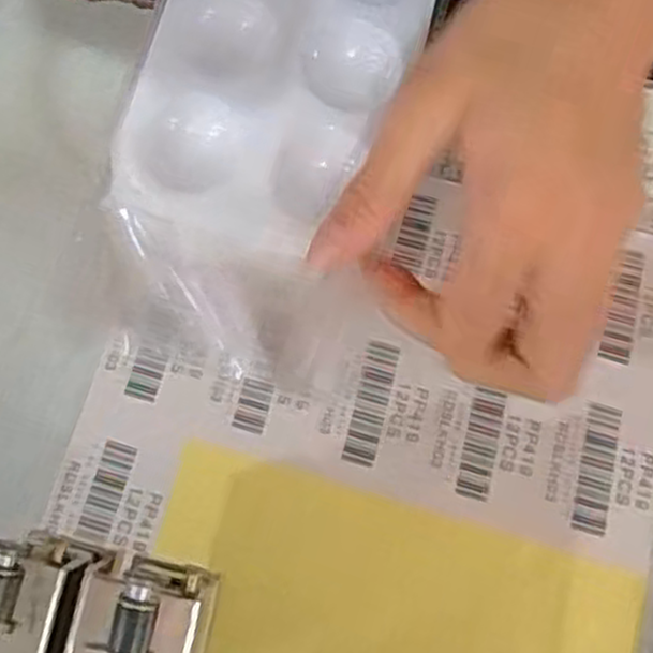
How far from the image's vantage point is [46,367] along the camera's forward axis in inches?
11.96

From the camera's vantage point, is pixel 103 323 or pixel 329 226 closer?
pixel 329 226

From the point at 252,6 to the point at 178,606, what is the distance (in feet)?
0.599

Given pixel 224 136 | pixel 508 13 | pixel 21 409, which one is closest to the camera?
pixel 508 13

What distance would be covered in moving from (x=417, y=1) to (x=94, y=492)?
0.662 ft

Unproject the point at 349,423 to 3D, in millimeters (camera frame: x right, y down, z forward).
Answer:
(7, 32, 307)

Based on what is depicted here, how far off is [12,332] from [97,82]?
4.24 inches

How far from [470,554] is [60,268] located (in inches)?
6.94

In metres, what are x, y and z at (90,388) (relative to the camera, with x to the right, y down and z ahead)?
(-0.085, 0.021, 0.306)

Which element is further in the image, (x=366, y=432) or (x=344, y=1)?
(x=366, y=432)

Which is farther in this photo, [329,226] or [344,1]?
[344,1]

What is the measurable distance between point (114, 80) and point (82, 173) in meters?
0.044

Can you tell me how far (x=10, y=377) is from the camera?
0.991 feet

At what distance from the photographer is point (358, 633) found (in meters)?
0.295

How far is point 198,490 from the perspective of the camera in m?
0.302

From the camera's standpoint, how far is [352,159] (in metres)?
0.263

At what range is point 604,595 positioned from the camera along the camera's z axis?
0.300 metres

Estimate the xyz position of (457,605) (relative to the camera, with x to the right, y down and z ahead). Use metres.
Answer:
(0.042, 0.089, 0.299)

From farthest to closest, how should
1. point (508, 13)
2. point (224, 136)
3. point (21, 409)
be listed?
point (21, 409) > point (224, 136) > point (508, 13)

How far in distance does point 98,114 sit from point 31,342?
96 millimetres

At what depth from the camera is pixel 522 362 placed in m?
0.247

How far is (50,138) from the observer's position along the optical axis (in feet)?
1.064

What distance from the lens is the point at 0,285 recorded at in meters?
0.309
